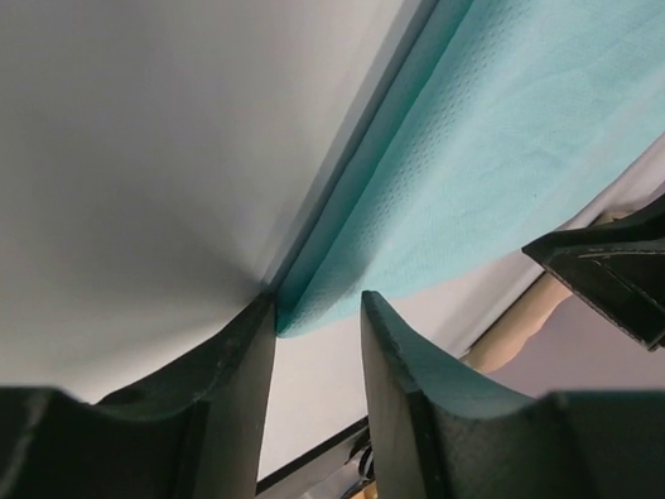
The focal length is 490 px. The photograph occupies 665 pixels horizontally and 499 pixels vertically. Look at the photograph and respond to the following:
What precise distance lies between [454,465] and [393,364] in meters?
0.036

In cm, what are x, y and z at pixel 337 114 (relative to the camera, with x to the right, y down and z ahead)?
(0.1, -2.8, 10.2)

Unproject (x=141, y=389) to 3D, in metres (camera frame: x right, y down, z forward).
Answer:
(-0.030, 0.022, 0.076)

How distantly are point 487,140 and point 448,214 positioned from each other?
0.031 m

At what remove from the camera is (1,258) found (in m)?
0.075

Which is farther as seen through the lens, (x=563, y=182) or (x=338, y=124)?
(x=563, y=182)

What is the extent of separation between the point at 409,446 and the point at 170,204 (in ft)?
0.192

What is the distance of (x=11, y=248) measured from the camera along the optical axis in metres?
0.075

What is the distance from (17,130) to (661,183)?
2.386 ft

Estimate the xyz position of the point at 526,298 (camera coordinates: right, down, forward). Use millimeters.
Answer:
(200, 50, 514)

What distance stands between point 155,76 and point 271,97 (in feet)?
0.075

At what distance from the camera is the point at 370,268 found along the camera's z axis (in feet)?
0.483

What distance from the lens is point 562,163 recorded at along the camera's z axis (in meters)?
0.192

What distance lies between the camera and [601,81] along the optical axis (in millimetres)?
157

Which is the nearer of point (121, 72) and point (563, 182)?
point (121, 72)

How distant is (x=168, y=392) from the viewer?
2.92 inches

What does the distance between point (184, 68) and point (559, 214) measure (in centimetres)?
24.3

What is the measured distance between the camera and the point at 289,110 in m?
0.093

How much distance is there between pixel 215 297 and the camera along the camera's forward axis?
126mm

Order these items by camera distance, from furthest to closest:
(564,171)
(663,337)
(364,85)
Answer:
(663,337) → (564,171) → (364,85)

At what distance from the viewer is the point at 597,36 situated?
0.431ft

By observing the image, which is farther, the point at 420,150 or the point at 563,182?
the point at 563,182

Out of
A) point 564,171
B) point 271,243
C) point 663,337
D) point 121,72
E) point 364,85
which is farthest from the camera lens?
point 663,337
